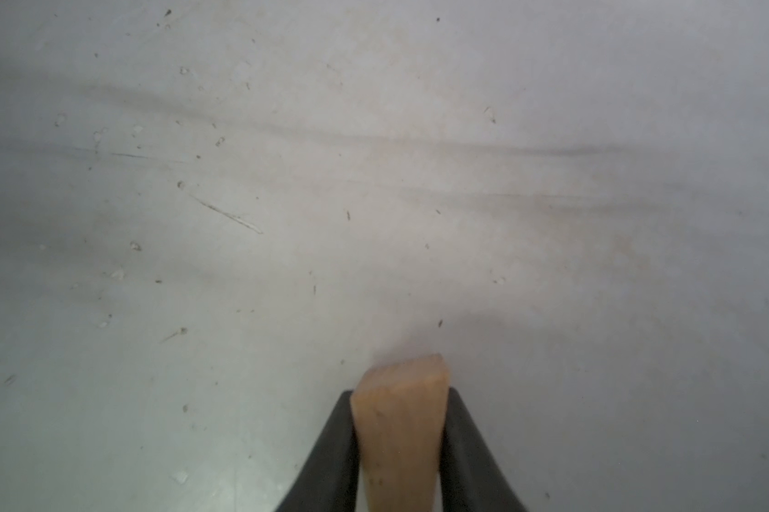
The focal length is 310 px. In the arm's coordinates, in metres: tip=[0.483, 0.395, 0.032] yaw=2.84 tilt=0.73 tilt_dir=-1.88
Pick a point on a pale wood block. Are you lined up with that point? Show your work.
Pale wood block: pixel (399, 396)
Where the gripper would land, going straight down: (398, 408)
Gap right in the picture ≈ 0.000 m
Gap up in the picture ≈ 0.005 m
Picture right, in the arm's axes = (cos(yaw), sin(yaw)) = (cos(2.84), sin(2.84)) = (-0.955, 0.297)
Picture up, in the arm's axes = (-sin(yaw), cos(yaw)) = (-0.297, -0.955)
Move = gap right × picture right + gap up × picture up = 0.000 × (-0.955, 0.297) + 0.005 × (-0.297, -0.955) = (-0.001, -0.005) m
New position = tip + move = (0.483, 0.395) + (-0.001, -0.005) = (0.482, 0.390) m
Length of the move = √((-0.001)² + (-0.005)²) = 0.005 m
Lined up (within 0.02 m)? 0.005 < 0.02, so yes
